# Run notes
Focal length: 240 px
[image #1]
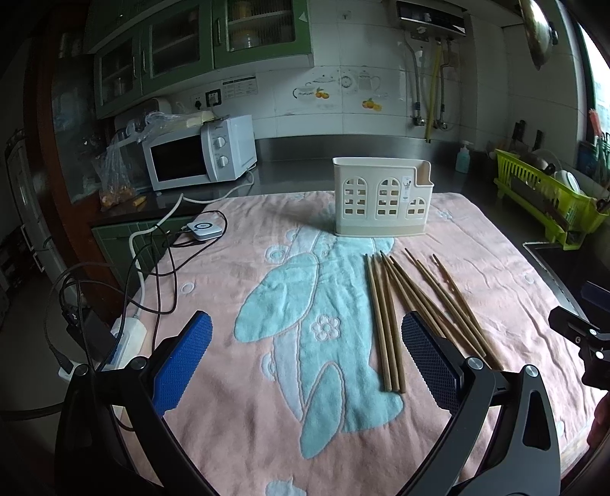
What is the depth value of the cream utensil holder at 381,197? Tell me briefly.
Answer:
I'd estimate 0.407 m.
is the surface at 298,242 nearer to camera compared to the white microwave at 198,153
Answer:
yes
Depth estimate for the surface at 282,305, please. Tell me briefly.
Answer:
Approximately 0.319 m.
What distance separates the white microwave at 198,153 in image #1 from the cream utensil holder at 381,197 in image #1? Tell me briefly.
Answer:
Around 0.725 m.
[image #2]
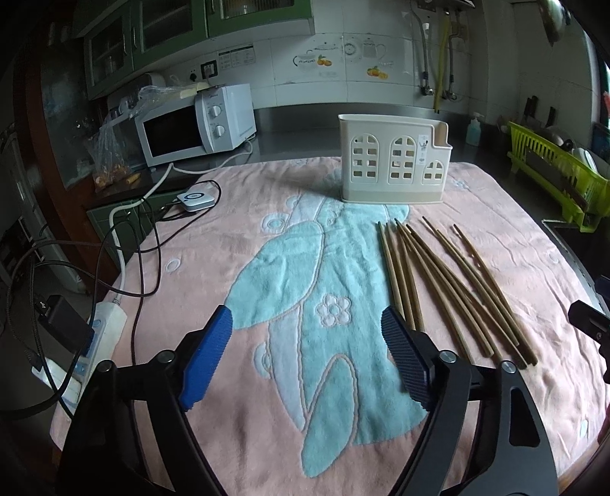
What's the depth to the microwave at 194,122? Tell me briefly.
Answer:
About 0.690 m.
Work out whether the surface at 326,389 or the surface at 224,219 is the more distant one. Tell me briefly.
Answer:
The surface at 224,219, I'd say.
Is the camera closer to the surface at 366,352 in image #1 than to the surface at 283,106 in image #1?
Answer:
yes
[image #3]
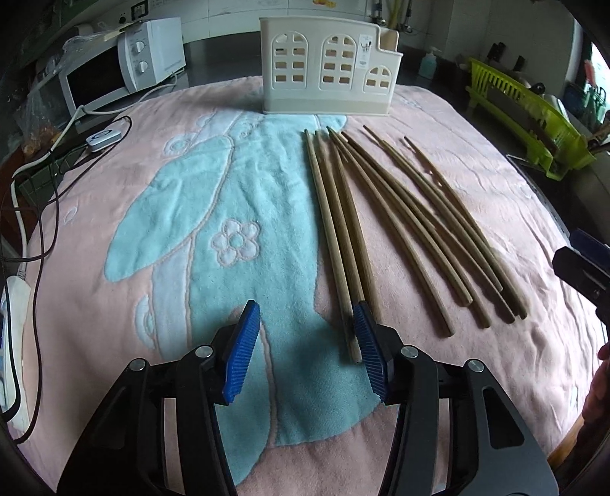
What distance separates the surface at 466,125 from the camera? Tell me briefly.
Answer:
Estimated at 0.357 m.
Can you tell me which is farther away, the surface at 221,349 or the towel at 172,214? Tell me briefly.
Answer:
My answer is the towel at 172,214.
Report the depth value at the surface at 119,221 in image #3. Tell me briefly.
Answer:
The depth is 0.166 m.
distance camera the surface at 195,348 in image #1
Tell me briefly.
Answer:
0.093 m.
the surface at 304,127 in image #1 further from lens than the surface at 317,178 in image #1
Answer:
yes
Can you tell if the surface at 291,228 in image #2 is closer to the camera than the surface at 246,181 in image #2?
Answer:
yes
